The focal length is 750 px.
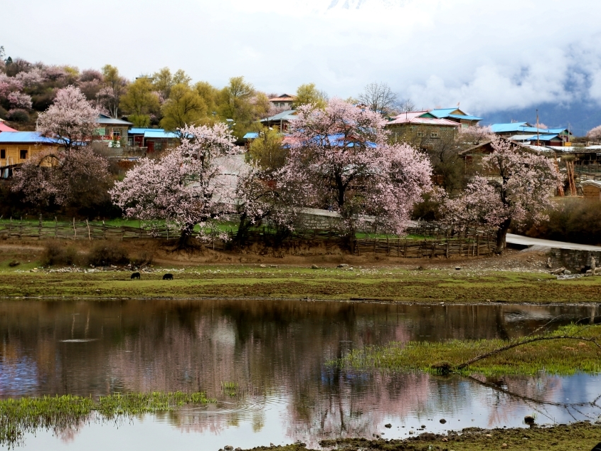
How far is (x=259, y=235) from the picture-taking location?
5627cm

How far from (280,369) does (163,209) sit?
110ft

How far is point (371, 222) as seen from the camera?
184 feet

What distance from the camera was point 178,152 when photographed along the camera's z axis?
180 ft

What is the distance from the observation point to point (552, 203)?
59423 millimetres

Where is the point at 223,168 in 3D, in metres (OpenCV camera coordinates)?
(-6.09, -4.54, 59.32)

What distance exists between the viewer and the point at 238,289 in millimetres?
39658

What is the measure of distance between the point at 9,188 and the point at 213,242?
2508 cm

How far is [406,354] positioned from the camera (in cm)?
2450

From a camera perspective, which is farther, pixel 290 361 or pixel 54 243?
pixel 54 243

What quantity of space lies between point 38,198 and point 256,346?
46958mm

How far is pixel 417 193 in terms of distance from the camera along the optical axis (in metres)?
57.0

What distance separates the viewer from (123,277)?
43.6 metres

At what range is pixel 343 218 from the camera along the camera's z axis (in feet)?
183

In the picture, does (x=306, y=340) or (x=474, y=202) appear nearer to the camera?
(x=306, y=340)

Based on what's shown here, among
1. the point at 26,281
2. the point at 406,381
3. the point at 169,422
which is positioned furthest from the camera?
the point at 26,281

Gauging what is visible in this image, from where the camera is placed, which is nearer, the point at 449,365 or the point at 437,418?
the point at 437,418

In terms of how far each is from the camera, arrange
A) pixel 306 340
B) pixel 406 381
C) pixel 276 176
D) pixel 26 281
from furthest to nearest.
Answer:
pixel 276 176, pixel 26 281, pixel 306 340, pixel 406 381

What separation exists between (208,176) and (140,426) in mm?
39138

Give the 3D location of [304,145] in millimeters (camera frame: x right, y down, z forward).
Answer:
(329, -6111, 57047)

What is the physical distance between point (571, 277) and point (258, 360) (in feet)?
102

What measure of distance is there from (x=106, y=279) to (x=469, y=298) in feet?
66.8

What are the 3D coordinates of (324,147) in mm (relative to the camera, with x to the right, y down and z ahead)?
(1830, -5883, 56397)
